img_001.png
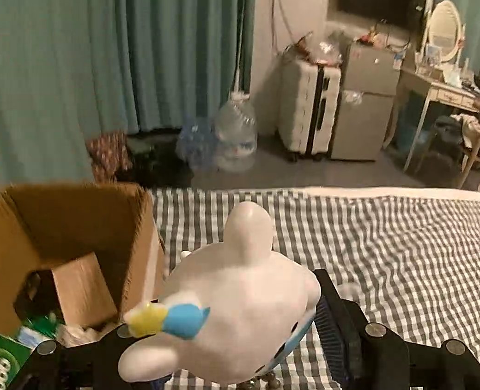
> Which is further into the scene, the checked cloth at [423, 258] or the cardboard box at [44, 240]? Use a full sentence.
Between the checked cloth at [423, 258] and the cardboard box at [44, 240], the greater distance from the camera belongs to the checked cloth.
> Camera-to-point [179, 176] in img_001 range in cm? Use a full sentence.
Relative to the camera, point [179, 176] in img_001 sits at a depth of 149.8 centimetres.
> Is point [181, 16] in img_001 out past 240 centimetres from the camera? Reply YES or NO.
NO
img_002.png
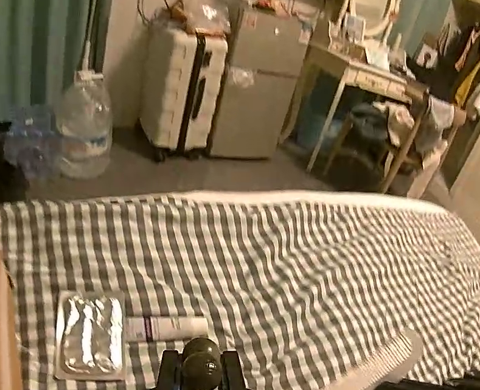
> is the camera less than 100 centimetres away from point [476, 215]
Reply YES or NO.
NO
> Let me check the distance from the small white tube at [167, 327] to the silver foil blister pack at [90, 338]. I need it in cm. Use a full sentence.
The small white tube at [167, 327] and the silver foil blister pack at [90, 338] are 7.7 centimetres apart.
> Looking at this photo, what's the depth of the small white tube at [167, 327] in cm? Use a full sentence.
The distance between the lens and the small white tube at [167, 327] is 34.8 centimetres.
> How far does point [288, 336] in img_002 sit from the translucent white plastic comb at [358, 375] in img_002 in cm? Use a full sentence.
The translucent white plastic comb at [358, 375] in img_002 and point [288, 336] in img_002 sit about 18.8 centimetres from each other.
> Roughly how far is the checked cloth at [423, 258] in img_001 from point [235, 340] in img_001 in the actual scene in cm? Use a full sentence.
As the crow flies, the checked cloth at [423, 258] in img_001 to point [235, 340] in img_001 is 44.9 centimetres.
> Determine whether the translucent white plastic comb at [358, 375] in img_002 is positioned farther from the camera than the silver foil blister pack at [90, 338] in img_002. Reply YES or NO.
NO
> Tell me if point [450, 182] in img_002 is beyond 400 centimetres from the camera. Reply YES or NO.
NO
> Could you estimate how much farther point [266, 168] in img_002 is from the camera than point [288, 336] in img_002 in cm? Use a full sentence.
Relative to the camera, point [266, 168] in img_002 is deeper than point [288, 336] in img_002 by 156.6 centimetres.
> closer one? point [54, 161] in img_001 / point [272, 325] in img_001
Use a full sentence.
Out of point [54, 161] in img_001 and point [272, 325] in img_001, closest to the camera is point [272, 325] in img_001.
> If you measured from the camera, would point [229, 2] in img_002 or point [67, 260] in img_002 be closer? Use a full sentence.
In the comparison between point [229, 2] in img_002 and point [67, 260] in img_002, the closer to the camera is point [67, 260] in img_002.
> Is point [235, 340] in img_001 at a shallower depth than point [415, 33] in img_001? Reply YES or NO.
YES
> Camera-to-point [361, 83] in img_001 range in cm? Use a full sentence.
The scene depth at point [361, 83] in img_001 is 147.3 centimetres.
